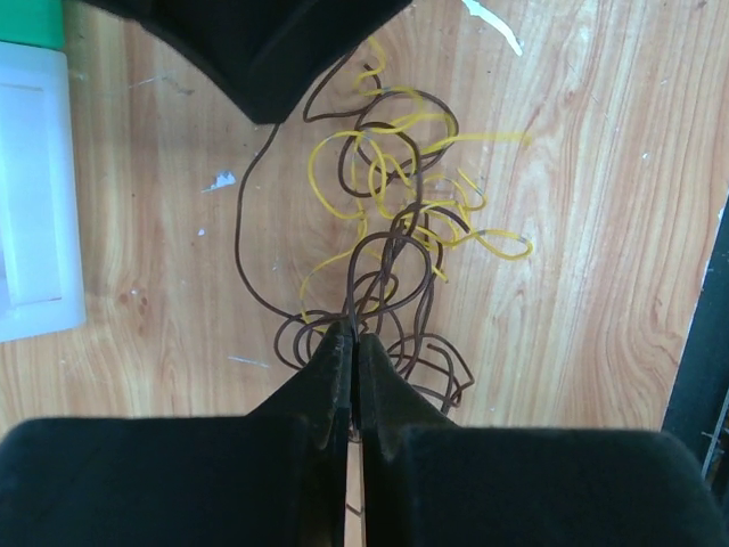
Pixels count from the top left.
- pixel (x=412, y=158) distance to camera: 22.2cm
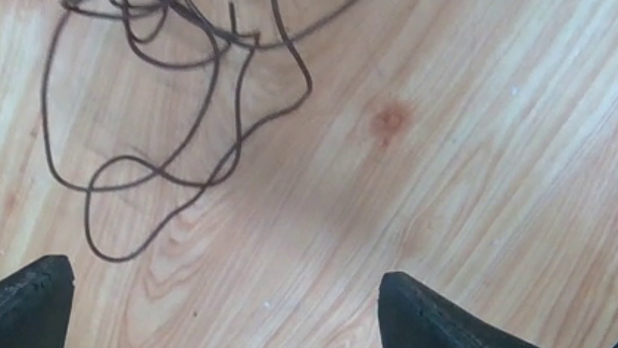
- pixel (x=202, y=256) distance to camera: 27.7cm
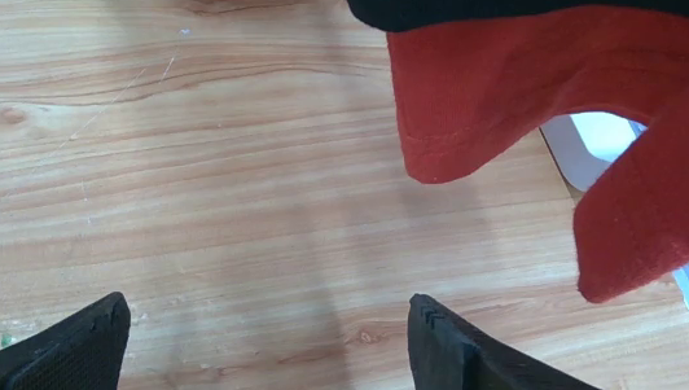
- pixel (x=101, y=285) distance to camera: 18.5cm
